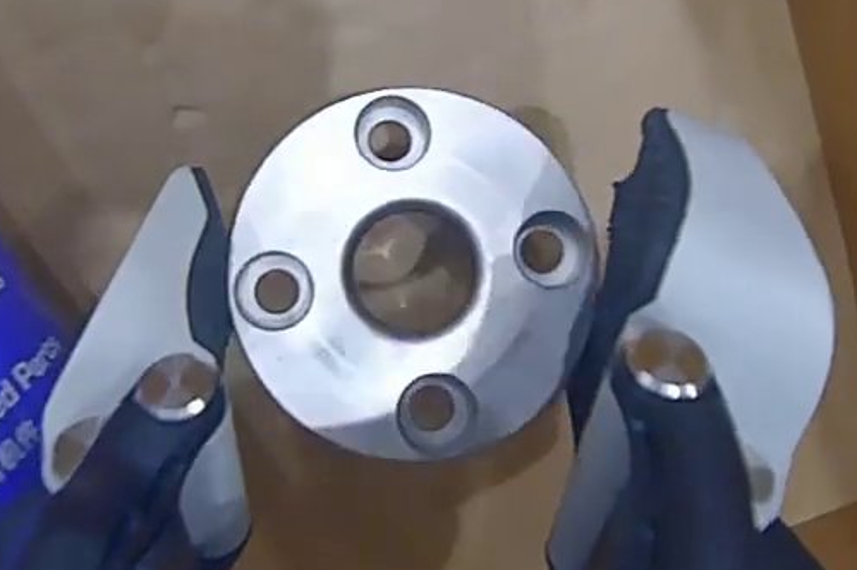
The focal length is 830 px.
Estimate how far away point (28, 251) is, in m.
0.15
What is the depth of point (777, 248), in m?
0.08
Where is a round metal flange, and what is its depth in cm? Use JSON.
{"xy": [409, 246], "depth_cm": 14.7}
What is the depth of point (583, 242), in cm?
11.1
